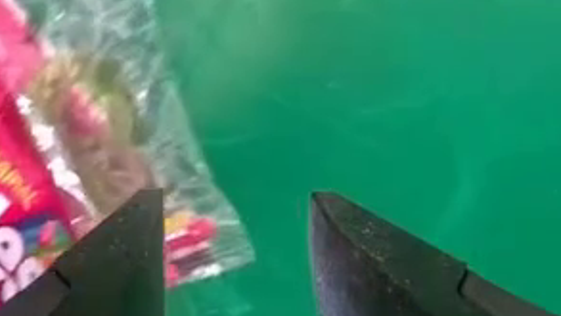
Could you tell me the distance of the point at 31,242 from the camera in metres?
0.124

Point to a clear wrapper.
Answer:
[112,113]

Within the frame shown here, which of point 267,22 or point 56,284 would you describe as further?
point 267,22

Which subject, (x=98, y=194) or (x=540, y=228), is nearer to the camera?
(x=98, y=194)

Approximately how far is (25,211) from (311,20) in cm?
7.9

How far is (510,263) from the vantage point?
0.592ft

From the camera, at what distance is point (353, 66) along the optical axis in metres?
0.156

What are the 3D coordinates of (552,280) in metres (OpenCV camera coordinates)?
(0.073, 0.033, 0.186)

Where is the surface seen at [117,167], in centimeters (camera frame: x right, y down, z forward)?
(-3.6, 0.2, 13.5)

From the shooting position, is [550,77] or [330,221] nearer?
[330,221]

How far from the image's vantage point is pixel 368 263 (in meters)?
0.083

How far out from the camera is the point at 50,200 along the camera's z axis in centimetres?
12.6

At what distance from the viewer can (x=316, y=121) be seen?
0.155 metres

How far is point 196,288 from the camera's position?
0.500 feet

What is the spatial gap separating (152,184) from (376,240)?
0.066 m

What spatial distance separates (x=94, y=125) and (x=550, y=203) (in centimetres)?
12.4

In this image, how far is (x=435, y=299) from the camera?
72 millimetres

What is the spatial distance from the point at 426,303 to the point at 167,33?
0.091 meters
